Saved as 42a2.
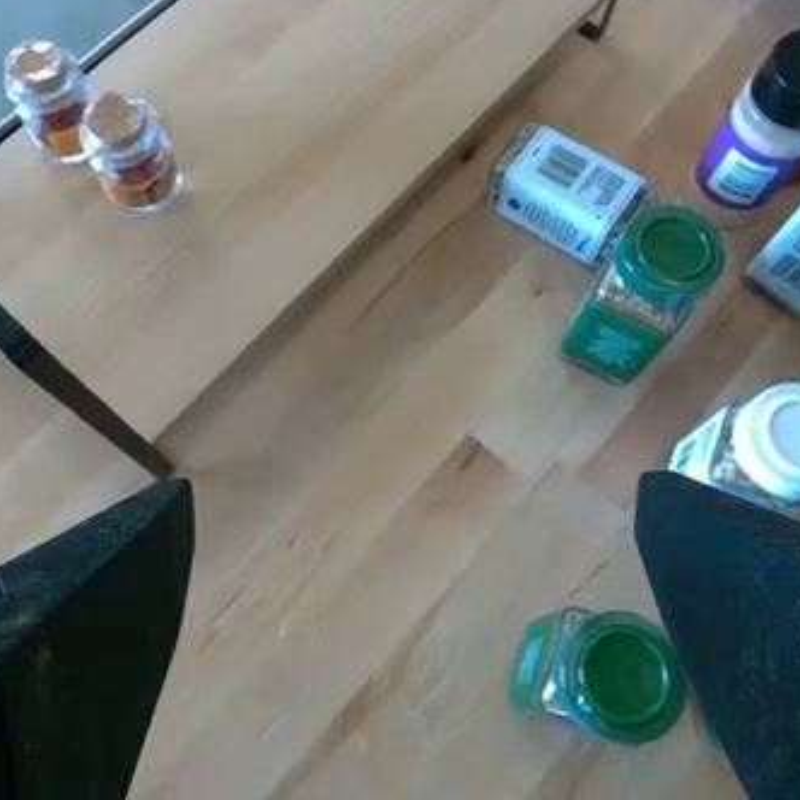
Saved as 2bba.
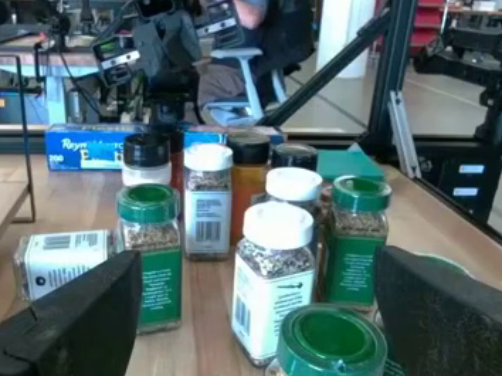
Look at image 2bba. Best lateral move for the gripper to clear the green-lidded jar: right.
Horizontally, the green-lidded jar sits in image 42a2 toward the right.
